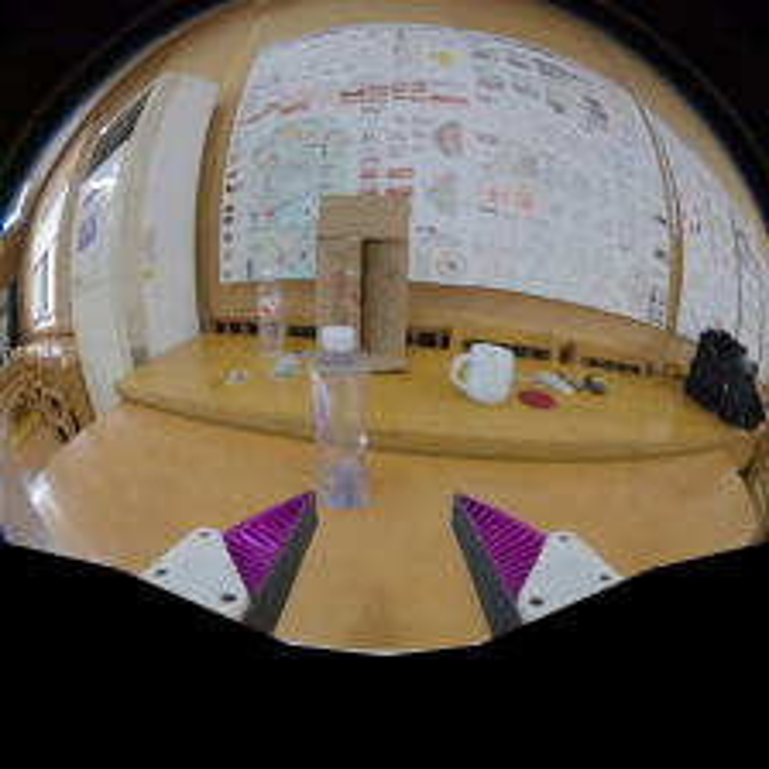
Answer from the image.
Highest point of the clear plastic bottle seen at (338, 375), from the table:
22.4 centimetres
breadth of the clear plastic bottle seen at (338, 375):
5.6 centimetres
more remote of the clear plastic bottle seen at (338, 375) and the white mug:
the white mug
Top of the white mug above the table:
14.5 centimetres
